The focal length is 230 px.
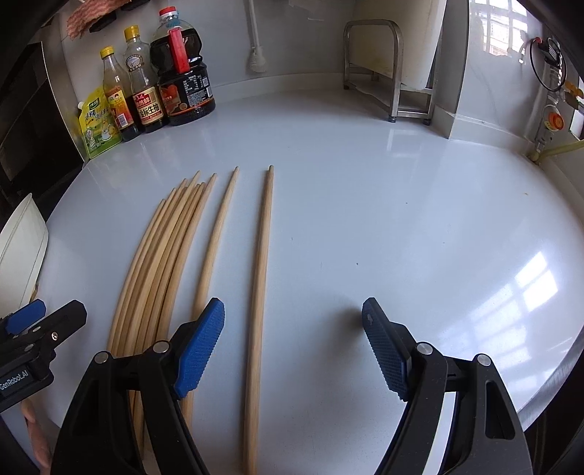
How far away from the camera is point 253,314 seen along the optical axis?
124 mm

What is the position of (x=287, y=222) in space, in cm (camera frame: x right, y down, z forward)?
(-0.5, -2.0, 16.6)

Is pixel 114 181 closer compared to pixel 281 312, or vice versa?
pixel 281 312

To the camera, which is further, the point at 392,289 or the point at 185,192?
the point at 185,192

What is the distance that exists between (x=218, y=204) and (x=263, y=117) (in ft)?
0.67

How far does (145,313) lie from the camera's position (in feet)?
0.40

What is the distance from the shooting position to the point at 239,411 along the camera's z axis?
9.2 centimetres

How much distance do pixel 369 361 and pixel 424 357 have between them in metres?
0.04

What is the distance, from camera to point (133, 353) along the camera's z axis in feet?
0.34

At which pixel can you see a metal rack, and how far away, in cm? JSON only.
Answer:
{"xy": [391, 69], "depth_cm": 22.6}

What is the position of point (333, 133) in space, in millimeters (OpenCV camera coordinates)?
(50, -145, 251)

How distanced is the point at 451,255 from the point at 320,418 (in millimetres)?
139

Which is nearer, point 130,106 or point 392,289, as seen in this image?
point 392,289

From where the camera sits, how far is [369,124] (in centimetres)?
26.9

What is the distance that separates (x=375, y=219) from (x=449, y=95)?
0.28 m

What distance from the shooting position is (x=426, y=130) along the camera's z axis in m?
0.26

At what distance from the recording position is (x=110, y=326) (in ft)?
0.40

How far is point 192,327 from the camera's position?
0.09 meters
